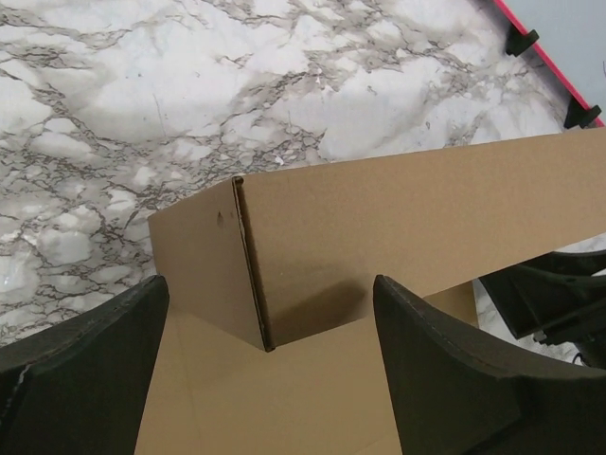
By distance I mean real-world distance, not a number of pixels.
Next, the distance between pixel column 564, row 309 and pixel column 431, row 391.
31.7 cm
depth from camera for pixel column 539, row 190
21.0 cm
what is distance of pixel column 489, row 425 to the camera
6.6 cm
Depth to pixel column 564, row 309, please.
34.4 cm
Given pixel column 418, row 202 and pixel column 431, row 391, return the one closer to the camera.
Pixel column 431, row 391
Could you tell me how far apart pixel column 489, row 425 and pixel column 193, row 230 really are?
15.1 cm
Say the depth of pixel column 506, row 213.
19.6 cm
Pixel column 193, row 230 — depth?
19.0 cm
